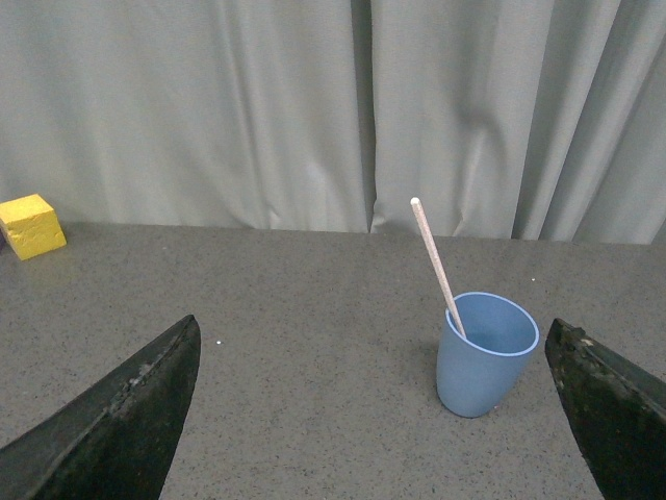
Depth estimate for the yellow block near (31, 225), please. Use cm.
56cm

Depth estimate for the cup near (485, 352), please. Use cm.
32cm

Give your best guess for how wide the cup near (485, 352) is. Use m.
0.07m

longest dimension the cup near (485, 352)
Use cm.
12cm

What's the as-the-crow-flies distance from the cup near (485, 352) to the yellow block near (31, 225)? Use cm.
59cm

